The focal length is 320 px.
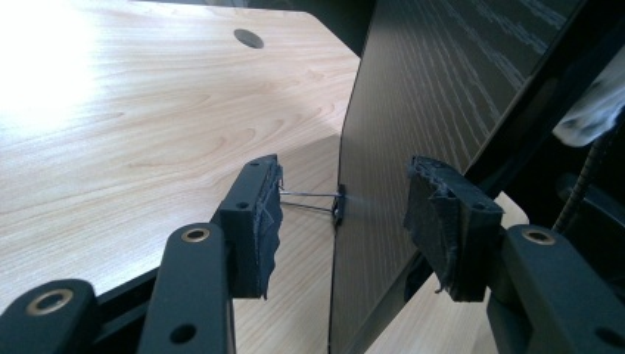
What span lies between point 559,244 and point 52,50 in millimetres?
400

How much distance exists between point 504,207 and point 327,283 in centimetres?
40.4

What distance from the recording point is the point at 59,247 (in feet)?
0.67

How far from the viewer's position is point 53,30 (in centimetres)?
31.7

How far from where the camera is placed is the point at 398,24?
22.4cm

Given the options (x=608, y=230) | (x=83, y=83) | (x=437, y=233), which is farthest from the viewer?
(x=608, y=230)

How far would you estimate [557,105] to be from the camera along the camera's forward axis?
0.07 m

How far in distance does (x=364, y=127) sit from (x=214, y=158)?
14.6 cm

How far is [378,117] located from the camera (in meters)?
0.24

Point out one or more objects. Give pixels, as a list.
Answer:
- small wire clip (339, 204)

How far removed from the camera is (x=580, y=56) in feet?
0.22

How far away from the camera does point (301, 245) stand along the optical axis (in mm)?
294

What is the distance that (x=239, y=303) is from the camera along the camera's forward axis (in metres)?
0.23

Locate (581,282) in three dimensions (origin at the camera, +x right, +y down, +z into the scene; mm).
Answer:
(48, 19, 56)

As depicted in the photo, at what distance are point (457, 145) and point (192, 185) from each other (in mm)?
235

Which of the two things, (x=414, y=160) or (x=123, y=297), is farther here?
(x=414, y=160)

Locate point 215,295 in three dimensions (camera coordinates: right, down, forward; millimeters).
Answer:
(-16, 21, 55)

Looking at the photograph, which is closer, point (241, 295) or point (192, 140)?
point (241, 295)
